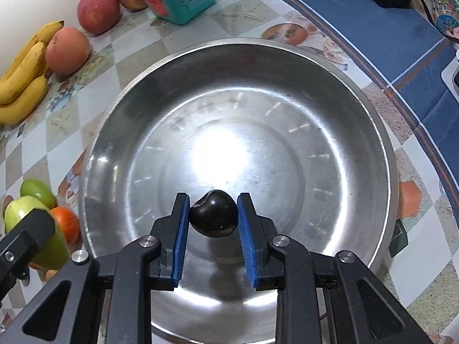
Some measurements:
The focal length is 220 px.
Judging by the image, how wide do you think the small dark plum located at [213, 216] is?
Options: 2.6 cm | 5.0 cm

2.6 cm

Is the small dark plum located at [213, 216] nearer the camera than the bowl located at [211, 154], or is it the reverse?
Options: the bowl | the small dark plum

the small dark plum

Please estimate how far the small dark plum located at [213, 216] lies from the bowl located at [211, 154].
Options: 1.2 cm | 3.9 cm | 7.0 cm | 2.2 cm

7.0 cm

